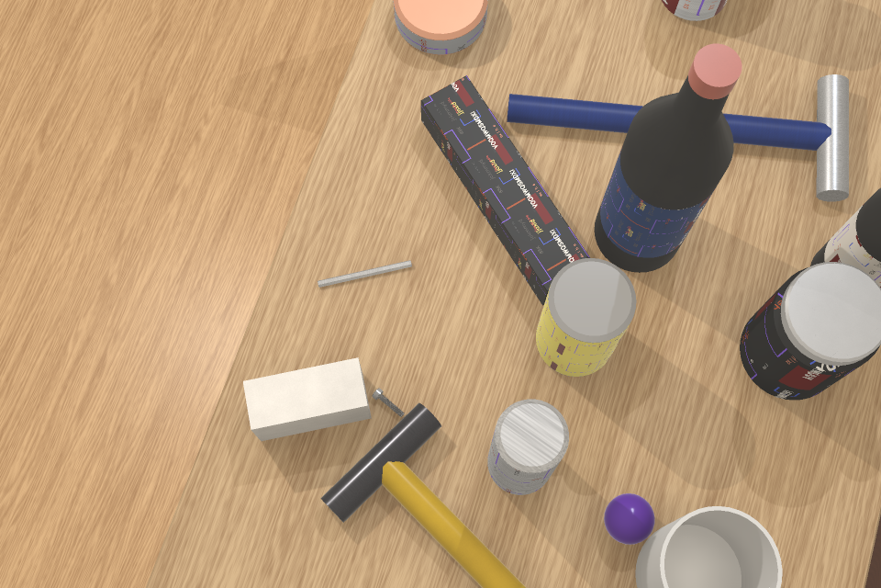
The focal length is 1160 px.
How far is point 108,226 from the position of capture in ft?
5.99

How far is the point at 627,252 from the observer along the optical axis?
0.96 m

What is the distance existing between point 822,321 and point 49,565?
1.24 meters

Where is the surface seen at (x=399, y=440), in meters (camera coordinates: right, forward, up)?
(-0.033, 0.927, -0.117)

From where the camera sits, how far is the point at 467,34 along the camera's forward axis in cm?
103.0

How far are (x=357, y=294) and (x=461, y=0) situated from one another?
0.28 m

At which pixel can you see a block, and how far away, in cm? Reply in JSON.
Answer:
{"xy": [306, 400], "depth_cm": 90.9}

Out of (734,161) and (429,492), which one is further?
(734,161)

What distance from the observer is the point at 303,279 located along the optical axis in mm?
993

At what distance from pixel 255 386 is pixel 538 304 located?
250 mm

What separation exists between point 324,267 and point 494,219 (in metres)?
0.15

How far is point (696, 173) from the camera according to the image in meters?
0.81

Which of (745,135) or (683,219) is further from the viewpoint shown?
(745,135)

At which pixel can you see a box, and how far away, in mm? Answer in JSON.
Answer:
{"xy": [501, 184], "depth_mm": 975}

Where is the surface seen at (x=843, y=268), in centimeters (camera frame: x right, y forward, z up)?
(30.0, 86.2, 1.9)

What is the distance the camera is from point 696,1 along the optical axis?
1029 mm

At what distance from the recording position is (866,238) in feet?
2.85

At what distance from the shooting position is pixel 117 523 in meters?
1.69

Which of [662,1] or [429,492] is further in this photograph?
[662,1]
